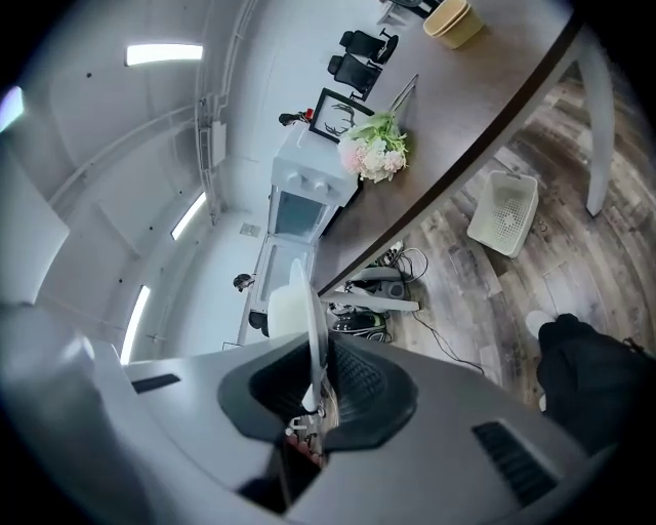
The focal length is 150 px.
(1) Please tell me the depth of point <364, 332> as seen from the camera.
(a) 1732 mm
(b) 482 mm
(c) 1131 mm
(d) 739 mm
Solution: c
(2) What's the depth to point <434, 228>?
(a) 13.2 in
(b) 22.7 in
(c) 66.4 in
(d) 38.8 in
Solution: d
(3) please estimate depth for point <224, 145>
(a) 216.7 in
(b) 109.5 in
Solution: b
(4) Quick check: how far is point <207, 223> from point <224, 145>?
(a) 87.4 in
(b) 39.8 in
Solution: a
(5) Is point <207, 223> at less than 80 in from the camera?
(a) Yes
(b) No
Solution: b
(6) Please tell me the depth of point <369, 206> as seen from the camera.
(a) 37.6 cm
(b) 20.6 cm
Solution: a
